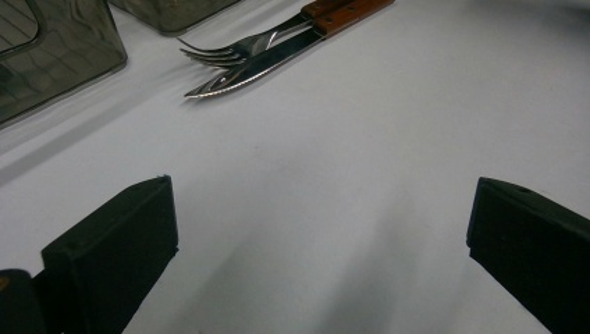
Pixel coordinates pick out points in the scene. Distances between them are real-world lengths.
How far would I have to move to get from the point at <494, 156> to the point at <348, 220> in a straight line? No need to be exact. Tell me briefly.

Best guess: 10cm.

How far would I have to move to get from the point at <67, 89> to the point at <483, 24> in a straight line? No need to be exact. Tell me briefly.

Best guess: 31cm.

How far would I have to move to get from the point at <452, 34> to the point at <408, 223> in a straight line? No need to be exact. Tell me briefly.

Best guess: 18cm.

